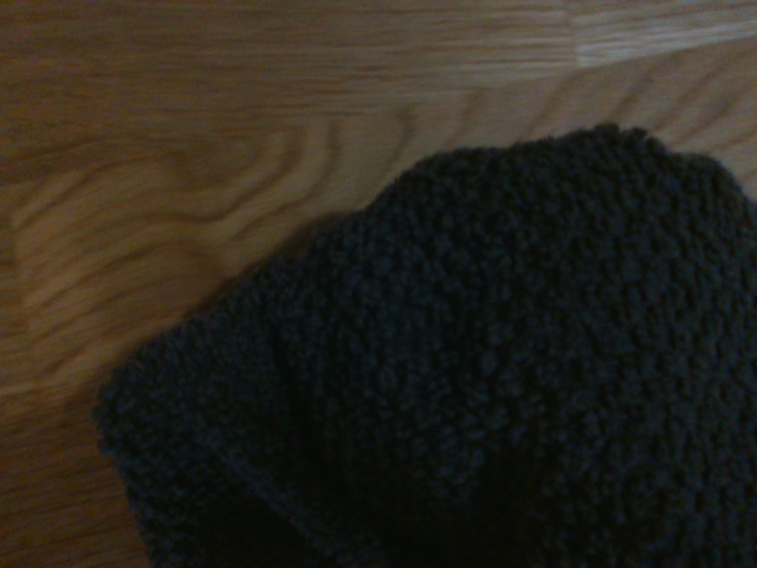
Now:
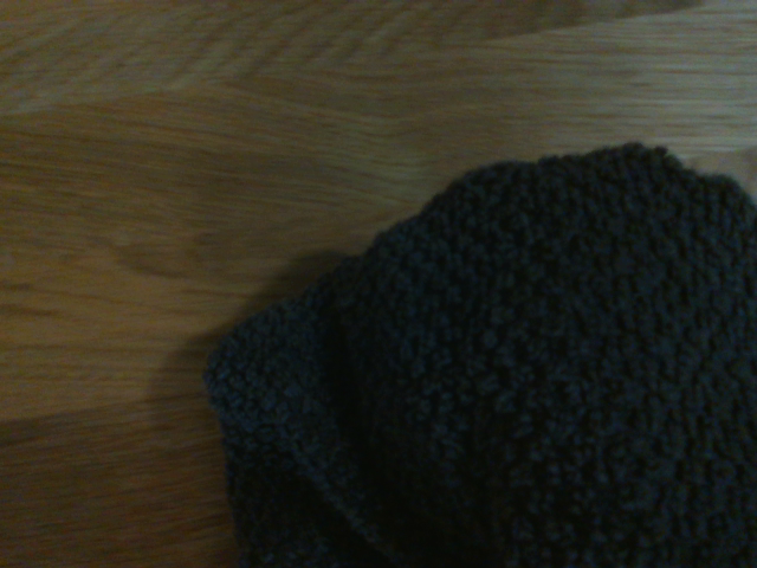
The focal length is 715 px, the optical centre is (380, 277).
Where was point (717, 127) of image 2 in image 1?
[351, 78]
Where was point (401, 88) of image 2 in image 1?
out of view
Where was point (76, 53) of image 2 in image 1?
out of view
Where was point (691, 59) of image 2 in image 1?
out of view
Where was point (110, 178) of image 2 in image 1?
out of view
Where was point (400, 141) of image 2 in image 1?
out of view
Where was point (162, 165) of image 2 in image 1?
out of view
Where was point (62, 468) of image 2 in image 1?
out of view
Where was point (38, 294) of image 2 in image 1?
out of view
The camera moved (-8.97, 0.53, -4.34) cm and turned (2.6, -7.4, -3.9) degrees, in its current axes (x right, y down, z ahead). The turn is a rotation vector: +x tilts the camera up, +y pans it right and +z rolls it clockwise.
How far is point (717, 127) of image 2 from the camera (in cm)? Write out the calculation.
Match in image 1: (351, 78)
Lens distortion: small
Corrected for the turn = (351, 78) rotated by (-2.6, 7.4, 3.9) degrees = (456, 113)
Disparity in x = 456 - 717 = -261 px
Pixels from centre = 456 - 380 = 76 px
Depth = (focal length × move right - pixels from centre × move ahead) / disparity = (715 × (-8.97) - 76 × (-4.34)) / (-261) = (-6413.55 - (-329.84)) / (-261) = -6083.71 / (-261) = 23.3 cm
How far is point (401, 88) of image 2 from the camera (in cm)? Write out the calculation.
Match in image 1: out of view, so can't triangulate
Estimated depth ≈ 24.4 cm
